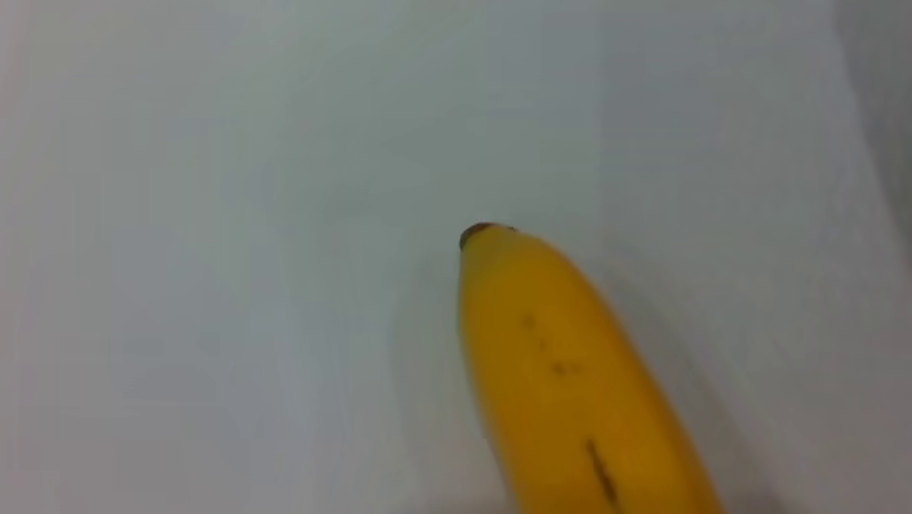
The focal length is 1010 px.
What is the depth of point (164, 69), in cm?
32.8
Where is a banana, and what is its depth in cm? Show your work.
Pixel: (607, 481)
Opposite edges: (497, 457), (660, 393)
Size in pixels = √((660 - 497)² + (457 - 393)²) = 175 px
Physical size ≈ 3.4 cm
Depth = focal length · physical size / size in pixels = 1010 · 3.4 / 175 = 19.6 cm
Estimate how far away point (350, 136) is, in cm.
30.1
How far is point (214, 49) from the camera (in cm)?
33.1
